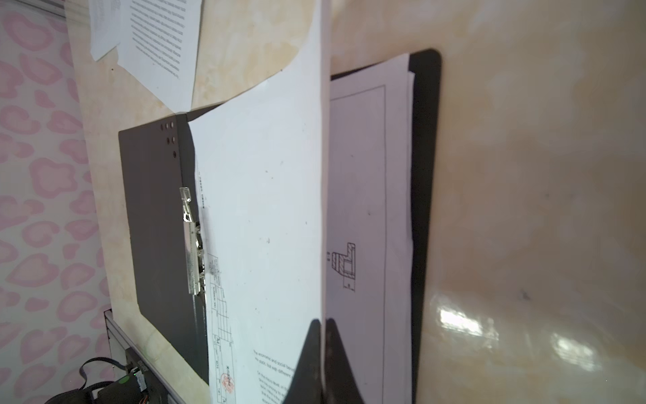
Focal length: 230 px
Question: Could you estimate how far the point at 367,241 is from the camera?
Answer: about 13.0 cm

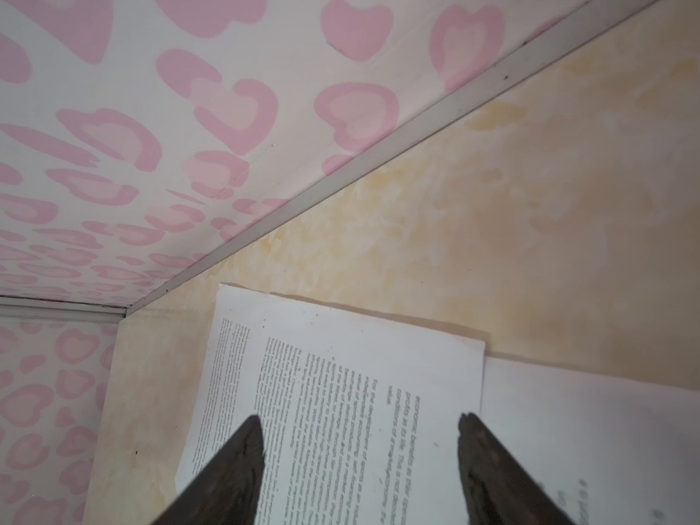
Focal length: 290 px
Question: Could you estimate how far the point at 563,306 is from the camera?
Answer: about 11.4 cm

